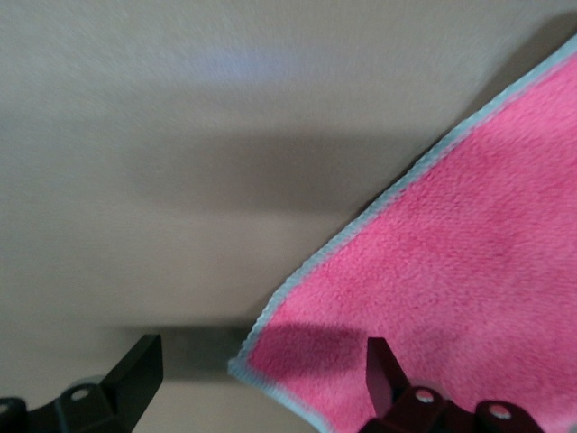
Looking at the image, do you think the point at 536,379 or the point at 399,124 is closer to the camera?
the point at 399,124

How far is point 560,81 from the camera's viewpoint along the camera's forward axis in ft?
0.398

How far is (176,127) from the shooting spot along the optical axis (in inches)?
4.97

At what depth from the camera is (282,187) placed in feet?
0.440

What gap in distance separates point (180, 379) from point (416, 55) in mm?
166

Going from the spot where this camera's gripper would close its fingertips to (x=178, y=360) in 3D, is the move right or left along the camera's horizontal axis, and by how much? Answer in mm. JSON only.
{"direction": "left", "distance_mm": 40}

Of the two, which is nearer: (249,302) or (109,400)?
(109,400)

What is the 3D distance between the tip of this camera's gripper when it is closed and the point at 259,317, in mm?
22

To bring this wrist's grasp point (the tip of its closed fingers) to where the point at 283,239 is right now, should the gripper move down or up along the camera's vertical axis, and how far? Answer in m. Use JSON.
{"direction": "up", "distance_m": 0.051}

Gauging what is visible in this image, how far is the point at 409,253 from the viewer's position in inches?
5.52

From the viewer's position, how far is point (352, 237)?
0.139 m

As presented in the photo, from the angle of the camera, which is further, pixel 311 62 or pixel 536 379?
pixel 536 379

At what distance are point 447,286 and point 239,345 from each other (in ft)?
0.304

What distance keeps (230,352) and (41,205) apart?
9.7 cm

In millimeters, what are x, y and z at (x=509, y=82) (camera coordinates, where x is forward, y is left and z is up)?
(126, -80, 50)

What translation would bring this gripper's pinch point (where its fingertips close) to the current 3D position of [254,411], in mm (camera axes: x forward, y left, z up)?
(1, 6, -33)

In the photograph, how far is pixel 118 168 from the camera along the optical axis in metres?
0.130

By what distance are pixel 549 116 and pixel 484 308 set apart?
78mm

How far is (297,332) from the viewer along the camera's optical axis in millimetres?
148

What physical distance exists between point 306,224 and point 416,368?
81mm

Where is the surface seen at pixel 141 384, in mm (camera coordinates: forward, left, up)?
(129, 56, -62)

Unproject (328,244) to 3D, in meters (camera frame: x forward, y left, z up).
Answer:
(0.140, -0.015, -0.011)

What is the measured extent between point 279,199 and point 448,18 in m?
0.087

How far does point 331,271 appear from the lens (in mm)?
143

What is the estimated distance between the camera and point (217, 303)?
14.7 centimetres
